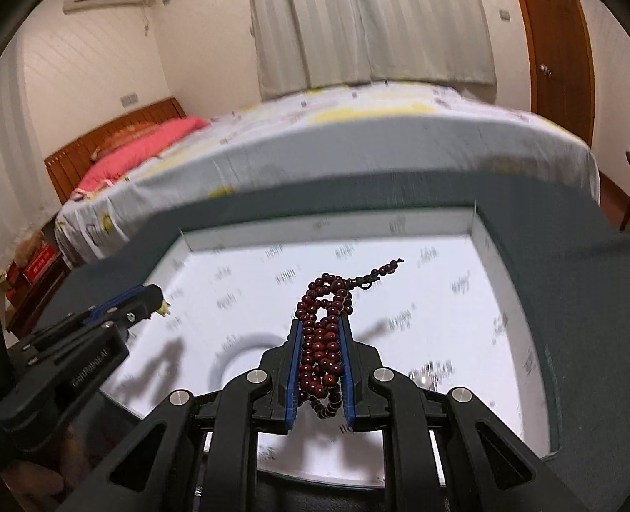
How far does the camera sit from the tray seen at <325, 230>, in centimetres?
24.6 cm.

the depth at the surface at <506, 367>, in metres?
0.115 m.

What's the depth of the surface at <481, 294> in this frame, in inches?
6.4 in.

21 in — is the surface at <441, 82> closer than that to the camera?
No.

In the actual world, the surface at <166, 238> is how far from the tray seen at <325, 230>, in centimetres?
29.1 cm.

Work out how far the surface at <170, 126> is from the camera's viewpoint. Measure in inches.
47.9 in.

